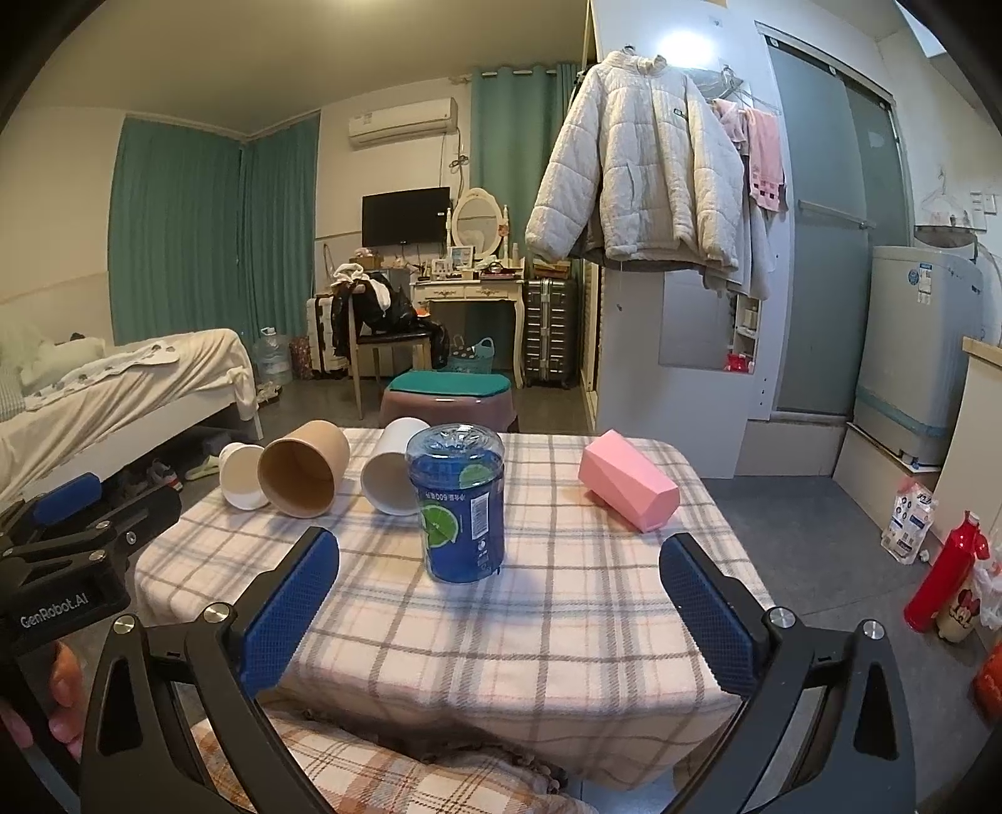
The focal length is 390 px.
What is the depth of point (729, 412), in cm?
129.0
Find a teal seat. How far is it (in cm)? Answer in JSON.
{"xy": [429, 382], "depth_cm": 98.6}
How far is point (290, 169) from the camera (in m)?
2.658
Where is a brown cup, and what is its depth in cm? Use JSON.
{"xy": [300, 470], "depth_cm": 41.1}
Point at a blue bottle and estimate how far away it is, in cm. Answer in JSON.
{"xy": [454, 462], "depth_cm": 25.4}
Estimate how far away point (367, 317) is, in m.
1.888
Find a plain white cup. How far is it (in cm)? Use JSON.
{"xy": [238, 459], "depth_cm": 33.9}
